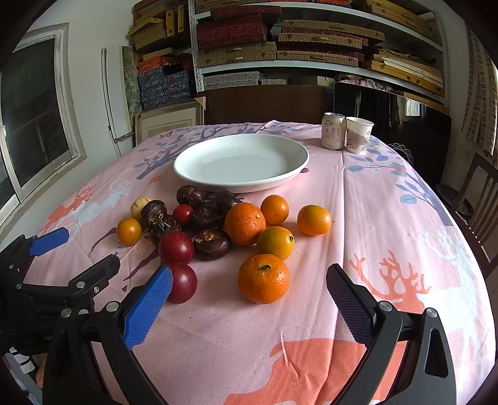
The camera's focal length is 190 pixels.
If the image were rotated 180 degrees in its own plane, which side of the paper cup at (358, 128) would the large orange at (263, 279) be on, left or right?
right

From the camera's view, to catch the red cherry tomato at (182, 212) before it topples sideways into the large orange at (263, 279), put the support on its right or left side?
right

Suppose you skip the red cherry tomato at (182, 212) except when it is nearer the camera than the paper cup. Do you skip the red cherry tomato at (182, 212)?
no

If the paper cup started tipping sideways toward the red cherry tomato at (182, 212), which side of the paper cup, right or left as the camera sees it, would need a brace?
left

